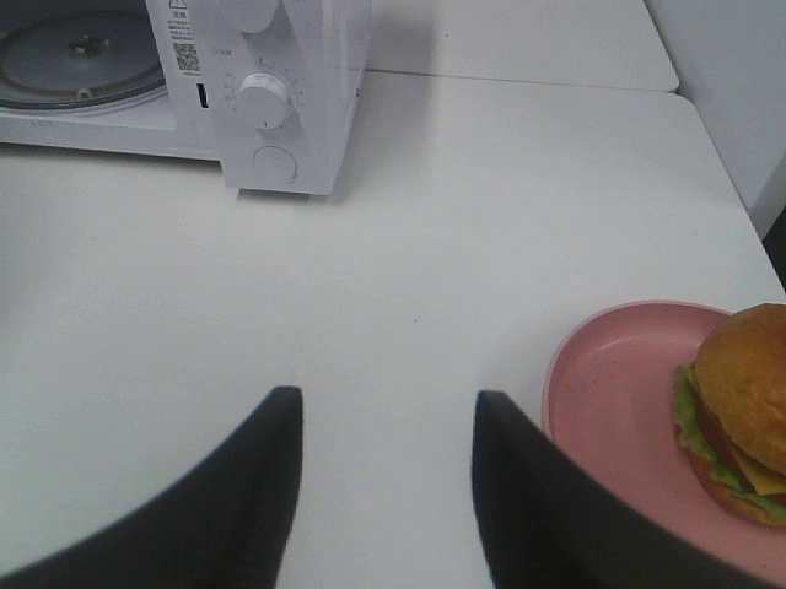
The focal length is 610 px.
1. What's the horizontal offset of the pink plate at (614, 393) from the tool tip in this view? [cm] A rough figure will do. Count right as positive.
14
2. Let me know the depth of the burger at (743, 411). [cm] A rough figure will do.
30
3. What is the forward (approach-axis) distance from the jaw tips to the pink plate at (614, 393)? [cm] A rough figure will do.
24
4. Do I correct left or right to get aligned with the burger at (743, 411)?
right
